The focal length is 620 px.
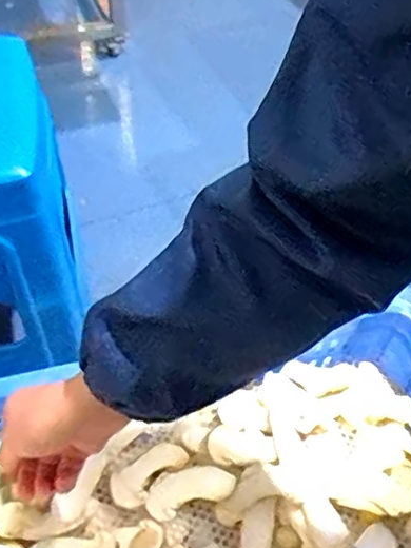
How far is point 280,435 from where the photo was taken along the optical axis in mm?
556

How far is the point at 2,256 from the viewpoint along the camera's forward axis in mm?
822

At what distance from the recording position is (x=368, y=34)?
0.855 feet

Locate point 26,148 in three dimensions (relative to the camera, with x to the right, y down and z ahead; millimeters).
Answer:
(-285, -201, 983)

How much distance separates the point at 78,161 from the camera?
5.343 feet

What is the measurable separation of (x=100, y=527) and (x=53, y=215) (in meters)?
0.482

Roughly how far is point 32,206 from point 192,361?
0.510 meters

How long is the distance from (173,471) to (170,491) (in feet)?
0.057

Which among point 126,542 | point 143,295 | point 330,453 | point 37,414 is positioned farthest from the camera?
point 330,453

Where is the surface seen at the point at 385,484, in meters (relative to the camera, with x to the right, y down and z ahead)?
(0.152, 0.177, 0.537)

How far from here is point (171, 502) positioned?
0.523 metres

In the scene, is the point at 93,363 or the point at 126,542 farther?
the point at 126,542

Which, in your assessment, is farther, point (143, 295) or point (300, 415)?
point (300, 415)

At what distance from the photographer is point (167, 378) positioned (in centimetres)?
39.0

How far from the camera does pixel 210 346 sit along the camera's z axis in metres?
0.380

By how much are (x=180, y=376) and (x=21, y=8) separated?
1.848 meters

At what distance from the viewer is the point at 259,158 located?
331 mm

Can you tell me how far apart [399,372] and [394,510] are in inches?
5.57

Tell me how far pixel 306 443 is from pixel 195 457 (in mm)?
99

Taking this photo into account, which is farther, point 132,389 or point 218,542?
point 218,542

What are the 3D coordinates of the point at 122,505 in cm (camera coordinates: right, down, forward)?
(-6.8, 18.9, 52.5)

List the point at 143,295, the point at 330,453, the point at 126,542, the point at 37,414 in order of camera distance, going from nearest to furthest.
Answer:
the point at 143,295, the point at 37,414, the point at 126,542, the point at 330,453

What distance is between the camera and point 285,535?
51.8 centimetres
